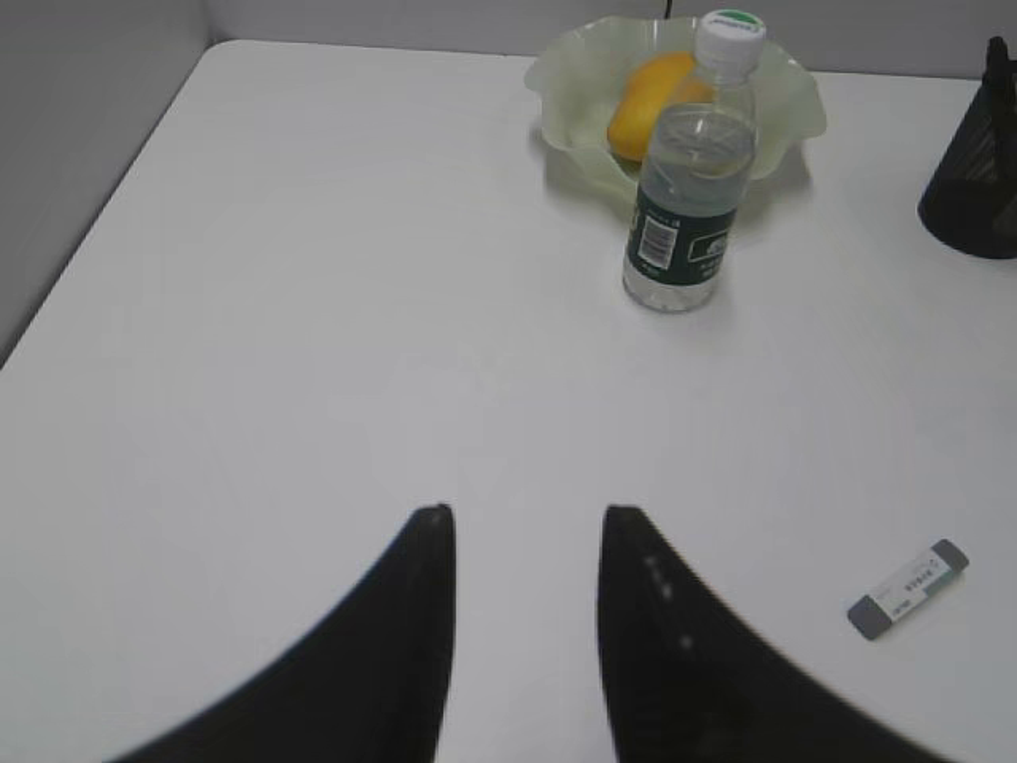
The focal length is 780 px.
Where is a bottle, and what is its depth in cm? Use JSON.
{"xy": [701, 154], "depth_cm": 40.8}
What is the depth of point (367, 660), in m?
0.077
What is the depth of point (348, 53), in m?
0.684
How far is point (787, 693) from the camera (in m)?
0.071
